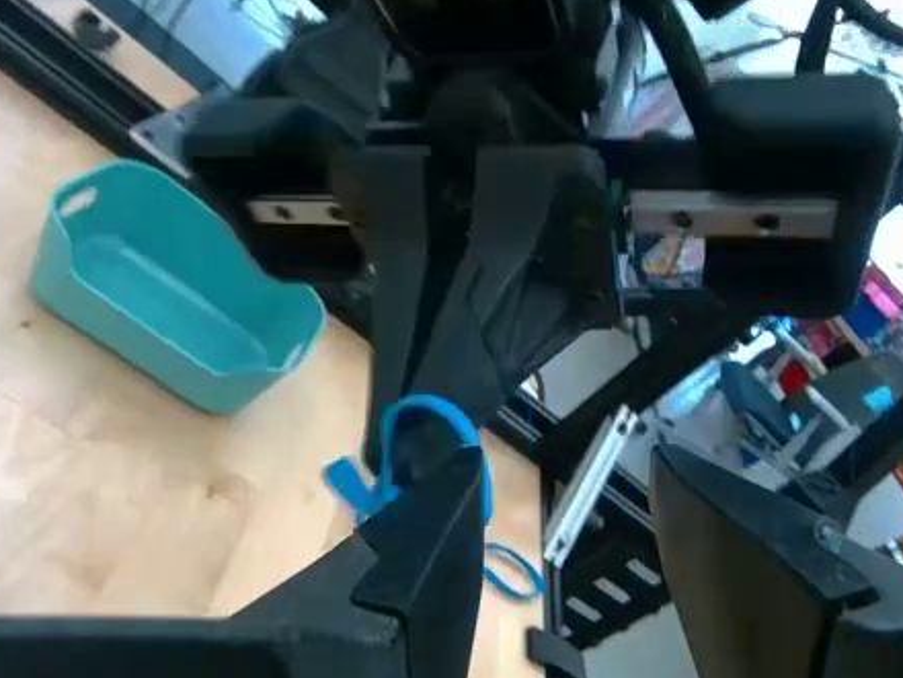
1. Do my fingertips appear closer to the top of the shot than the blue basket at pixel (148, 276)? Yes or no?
No.
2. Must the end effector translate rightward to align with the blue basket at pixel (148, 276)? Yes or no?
No.
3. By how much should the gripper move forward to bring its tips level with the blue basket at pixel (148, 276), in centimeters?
Roughly 33 centimeters.
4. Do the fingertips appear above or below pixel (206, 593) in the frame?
Above.
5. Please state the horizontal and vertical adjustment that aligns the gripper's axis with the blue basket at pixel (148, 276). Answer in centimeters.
Left 24 centimeters, down 4 centimeters.
